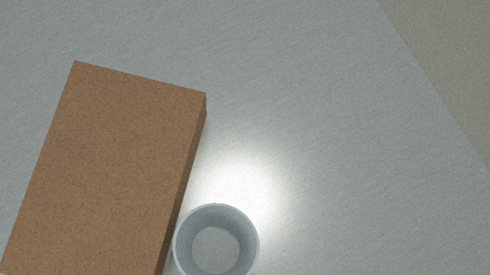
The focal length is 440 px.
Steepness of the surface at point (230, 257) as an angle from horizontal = 0 degrees
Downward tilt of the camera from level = 72 degrees
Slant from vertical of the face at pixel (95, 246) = 90 degrees
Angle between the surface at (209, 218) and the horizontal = 80 degrees
